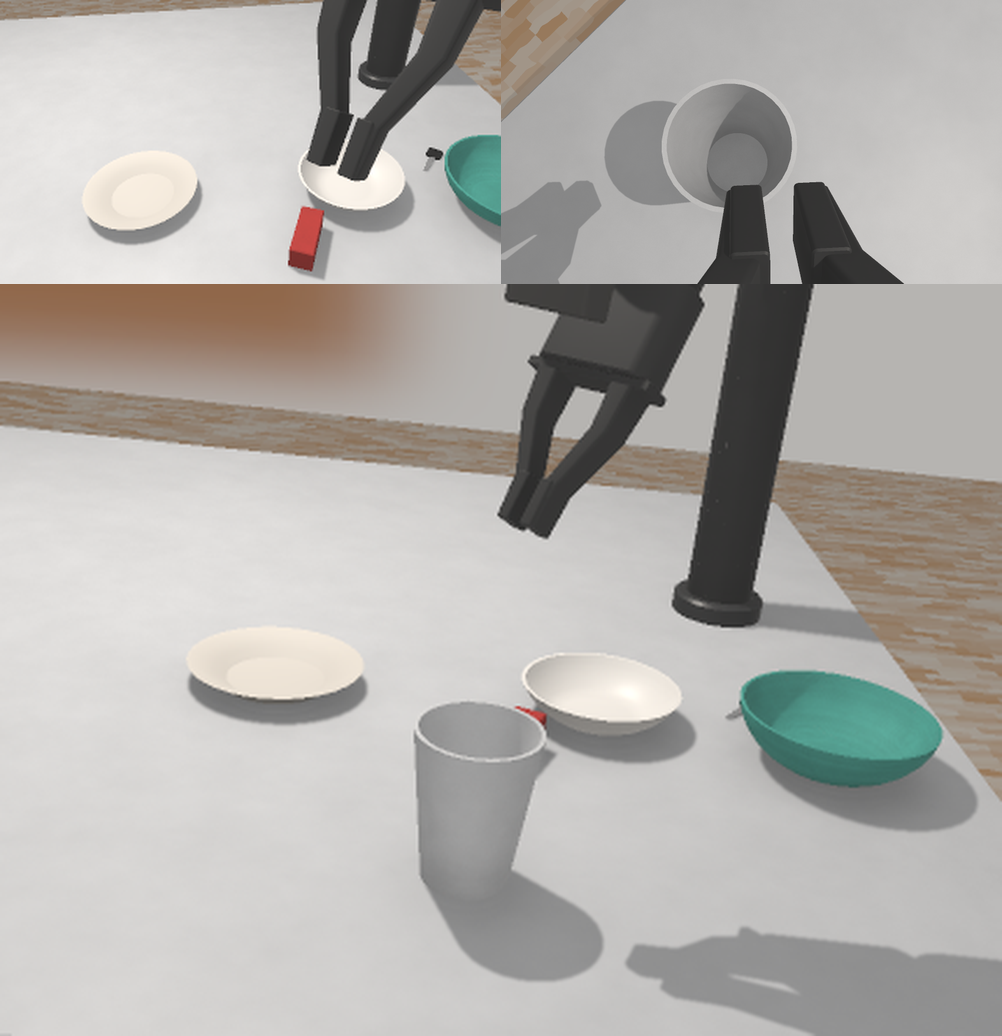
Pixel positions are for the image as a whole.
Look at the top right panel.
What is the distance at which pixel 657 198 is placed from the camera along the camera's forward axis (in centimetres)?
33.8

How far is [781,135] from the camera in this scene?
0.269 m

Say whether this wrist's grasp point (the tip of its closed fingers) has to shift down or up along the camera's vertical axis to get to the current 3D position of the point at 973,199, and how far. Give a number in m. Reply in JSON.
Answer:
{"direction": "down", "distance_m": 0.025}

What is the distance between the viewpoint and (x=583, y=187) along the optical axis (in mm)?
341

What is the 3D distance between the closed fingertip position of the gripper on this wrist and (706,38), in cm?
26.8

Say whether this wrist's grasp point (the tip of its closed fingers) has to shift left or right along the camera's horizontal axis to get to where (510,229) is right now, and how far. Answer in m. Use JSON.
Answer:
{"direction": "left", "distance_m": 0.206}

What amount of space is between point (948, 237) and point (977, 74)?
141 millimetres

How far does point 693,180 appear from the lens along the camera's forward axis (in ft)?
0.897

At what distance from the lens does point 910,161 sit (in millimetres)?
340

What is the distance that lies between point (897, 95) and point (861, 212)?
0.105 m

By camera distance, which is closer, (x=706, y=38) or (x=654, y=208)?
(x=654, y=208)

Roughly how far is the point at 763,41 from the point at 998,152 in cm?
21.9

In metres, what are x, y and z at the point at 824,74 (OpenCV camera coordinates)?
(0.063, -0.058, 0.353)

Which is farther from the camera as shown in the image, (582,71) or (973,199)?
(582,71)

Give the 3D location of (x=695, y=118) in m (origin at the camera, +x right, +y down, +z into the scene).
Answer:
(-0.037, -0.016, 0.273)

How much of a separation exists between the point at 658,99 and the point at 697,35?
67 mm

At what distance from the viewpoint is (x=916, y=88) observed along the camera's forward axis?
0.350m

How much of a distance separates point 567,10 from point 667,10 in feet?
3.494

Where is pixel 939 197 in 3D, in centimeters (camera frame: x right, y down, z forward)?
(15.4, 4.6, 33.5)

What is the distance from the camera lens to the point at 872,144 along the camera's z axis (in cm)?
34.3

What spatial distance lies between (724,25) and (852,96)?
0.422 ft

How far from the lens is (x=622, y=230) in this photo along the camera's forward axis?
33.5 cm

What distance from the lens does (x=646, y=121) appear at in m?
0.349

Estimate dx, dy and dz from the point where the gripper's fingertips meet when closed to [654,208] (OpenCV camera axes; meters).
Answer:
(-0.088, 0.033, 0.216)
